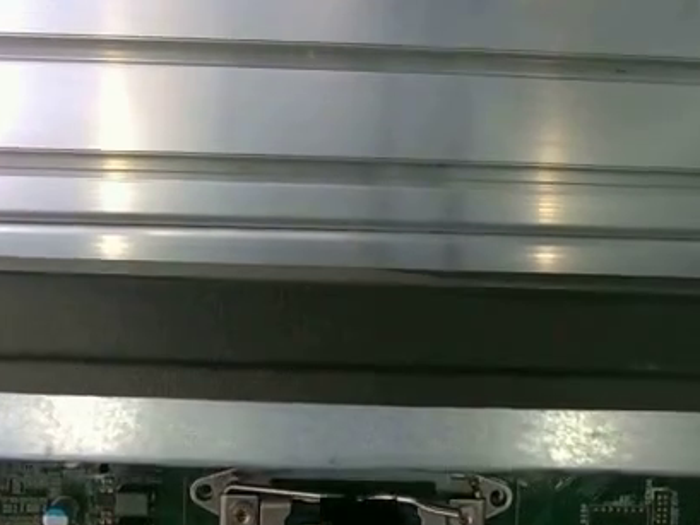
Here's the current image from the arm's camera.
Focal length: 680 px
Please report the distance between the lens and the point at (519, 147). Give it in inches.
9.9 in
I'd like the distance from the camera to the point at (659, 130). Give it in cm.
25.5 cm
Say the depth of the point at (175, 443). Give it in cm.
6.7 cm
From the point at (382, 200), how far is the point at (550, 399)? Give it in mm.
180 mm
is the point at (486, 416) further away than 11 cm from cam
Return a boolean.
False
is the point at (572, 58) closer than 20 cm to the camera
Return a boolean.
False
